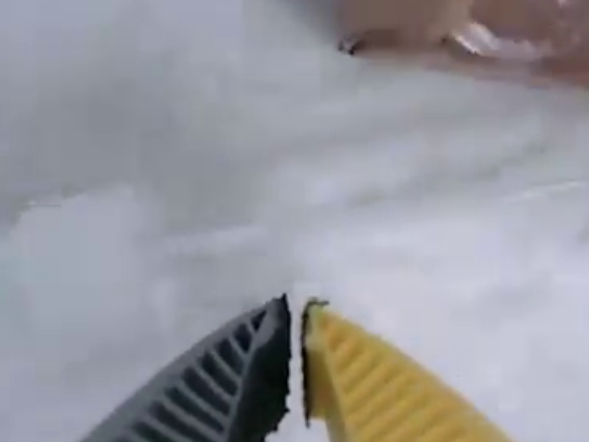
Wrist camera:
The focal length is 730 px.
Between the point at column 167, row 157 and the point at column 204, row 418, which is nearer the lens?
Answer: That's the point at column 204, row 418.
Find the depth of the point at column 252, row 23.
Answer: Roughly 14.0 centimetres from the viewpoint.
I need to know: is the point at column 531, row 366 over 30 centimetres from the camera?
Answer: no
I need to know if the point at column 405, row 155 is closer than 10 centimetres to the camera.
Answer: no
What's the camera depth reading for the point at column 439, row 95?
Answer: Maybe 14.8 centimetres.
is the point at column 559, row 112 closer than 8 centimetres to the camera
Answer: no
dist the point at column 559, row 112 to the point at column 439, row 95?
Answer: They're about 2.8 centimetres apart.
